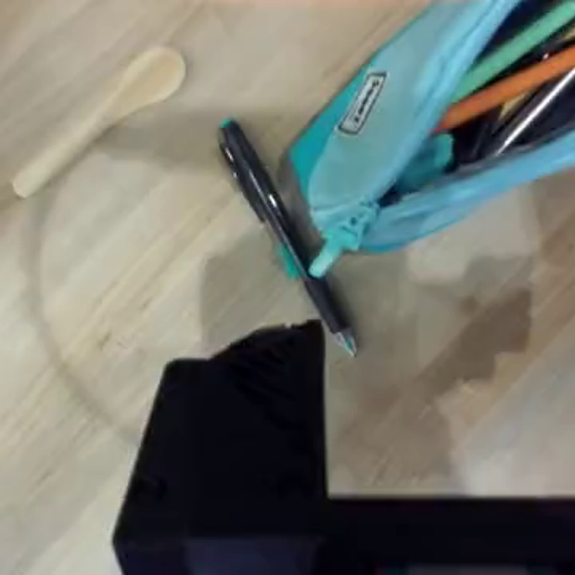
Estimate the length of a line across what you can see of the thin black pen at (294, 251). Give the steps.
Actual size ≈ 14.3 cm
Opposite edges: (222, 125), (353, 353)
Apparent size = √((353 − 222)² + (353 − 125)²) = 263 px
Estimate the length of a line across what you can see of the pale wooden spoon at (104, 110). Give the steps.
Actual size ≈ 10.8 cm
Opposite edges: (13, 177), (183, 54)
Apparent size = √((183 − 13)² + (177 − 54)²) = 210 px
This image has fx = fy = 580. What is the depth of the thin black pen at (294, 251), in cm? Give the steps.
Distance from the camera = focal length × actual size ÷ apparent size = 580 × 14.3 ÷ 263 = 31.5 cm
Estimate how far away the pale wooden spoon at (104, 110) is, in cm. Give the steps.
Distance from the camera = focal length × actual size ÷ apparent size = 580 × 10.8 ÷ 210 = 29.8 cm
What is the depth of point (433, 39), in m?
0.250
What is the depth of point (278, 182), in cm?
32.0
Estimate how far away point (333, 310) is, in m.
0.321
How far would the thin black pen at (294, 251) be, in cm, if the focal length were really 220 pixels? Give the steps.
Distance from the camera = focal length × actual size ÷ apparent size = 220 × 14.3 ÷ 263 = 12.0 cm
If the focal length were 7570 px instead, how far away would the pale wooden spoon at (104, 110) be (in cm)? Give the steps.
Distance from the camera = focal length × actual size ÷ apparent size = 7570 × 10.8 ÷ 210 = 389.3 cm
